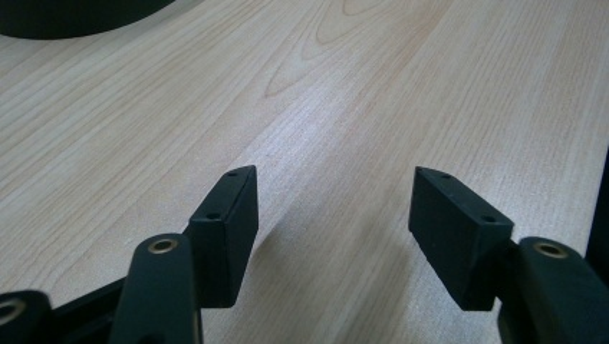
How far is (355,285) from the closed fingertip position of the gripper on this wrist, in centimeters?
3.4

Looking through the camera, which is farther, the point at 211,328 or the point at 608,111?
the point at 608,111

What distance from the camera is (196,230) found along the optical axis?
68 millimetres

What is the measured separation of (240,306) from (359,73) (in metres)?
0.12

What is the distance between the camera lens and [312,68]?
0.513ft

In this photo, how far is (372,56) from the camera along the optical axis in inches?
6.33

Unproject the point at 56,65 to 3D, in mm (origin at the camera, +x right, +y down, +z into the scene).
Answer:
(-126, -55, 158)

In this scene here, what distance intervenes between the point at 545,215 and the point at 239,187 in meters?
0.12

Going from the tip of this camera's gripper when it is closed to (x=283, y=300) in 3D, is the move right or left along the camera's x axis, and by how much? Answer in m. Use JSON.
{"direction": "left", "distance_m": 0.017}

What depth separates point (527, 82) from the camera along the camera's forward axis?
0.15 meters

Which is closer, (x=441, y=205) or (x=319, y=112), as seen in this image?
(x=441, y=205)

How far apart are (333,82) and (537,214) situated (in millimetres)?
102

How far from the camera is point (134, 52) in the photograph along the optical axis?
6.40 inches

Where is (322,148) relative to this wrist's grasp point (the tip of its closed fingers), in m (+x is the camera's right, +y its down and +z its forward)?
(-0.003, -0.017, 0.020)

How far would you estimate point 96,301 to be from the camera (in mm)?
60

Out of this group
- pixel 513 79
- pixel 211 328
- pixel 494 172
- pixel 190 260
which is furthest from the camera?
pixel 513 79

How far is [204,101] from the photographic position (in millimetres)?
146

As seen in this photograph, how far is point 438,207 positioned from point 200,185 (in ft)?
0.29

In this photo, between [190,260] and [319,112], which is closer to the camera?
[190,260]

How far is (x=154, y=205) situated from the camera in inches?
4.70

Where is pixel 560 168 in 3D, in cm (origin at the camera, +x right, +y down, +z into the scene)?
(10.7, -0.1, 12.8)

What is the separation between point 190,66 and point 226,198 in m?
0.11

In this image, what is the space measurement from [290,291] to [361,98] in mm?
92

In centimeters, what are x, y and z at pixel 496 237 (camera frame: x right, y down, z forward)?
(4.1, 1.4, 6.6)

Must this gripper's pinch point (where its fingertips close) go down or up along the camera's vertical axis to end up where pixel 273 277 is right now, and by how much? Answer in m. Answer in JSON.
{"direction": "down", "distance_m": 0.030}

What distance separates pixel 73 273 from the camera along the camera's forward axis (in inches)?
4.20

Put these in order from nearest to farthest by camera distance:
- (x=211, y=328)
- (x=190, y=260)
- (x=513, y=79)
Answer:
(x=190, y=260), (x=211, y=328), (x=513, y=79)
